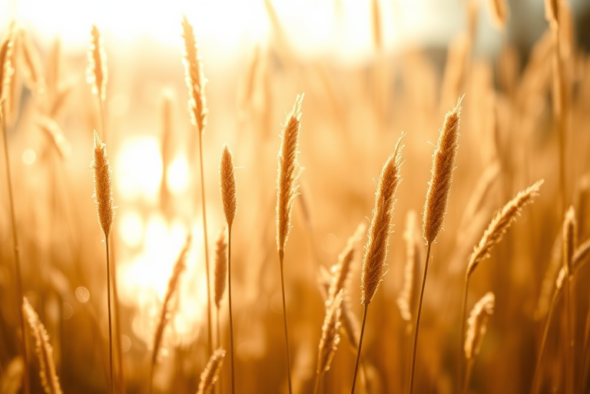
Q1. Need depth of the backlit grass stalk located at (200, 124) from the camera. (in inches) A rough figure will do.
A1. 15 in

